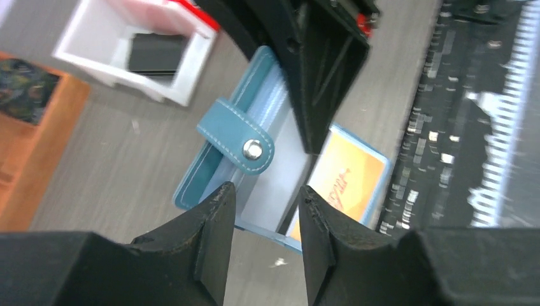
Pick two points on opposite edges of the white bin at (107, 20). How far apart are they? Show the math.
Physical size: about 19.2 cm
Edge pixels: (73, 15), (202, 68)
Size in pixels = sqrt((202 - 73)^2 + (68 - 15)^2) = 139 px
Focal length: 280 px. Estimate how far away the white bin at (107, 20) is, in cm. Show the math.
Depth = focal length * physical size / size in pixels = 280 * 19.2 / 139 = 38.7 cm
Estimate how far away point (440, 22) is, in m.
0.399
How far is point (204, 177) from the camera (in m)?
0.148
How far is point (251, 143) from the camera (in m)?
0.126
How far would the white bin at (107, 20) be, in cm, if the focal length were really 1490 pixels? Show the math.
Depth = focal length * physical size / size in pixels = 1490 * 19.2 / 139 = 205.8 cm
